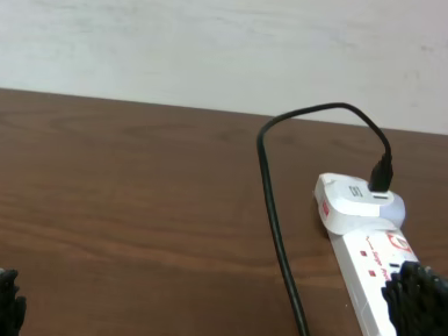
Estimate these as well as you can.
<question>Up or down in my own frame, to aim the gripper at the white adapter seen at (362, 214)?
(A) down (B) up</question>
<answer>A</answer>
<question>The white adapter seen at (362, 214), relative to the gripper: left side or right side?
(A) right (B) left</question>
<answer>A</answer>
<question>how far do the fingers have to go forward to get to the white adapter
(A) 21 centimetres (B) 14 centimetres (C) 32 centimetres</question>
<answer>A</answer>
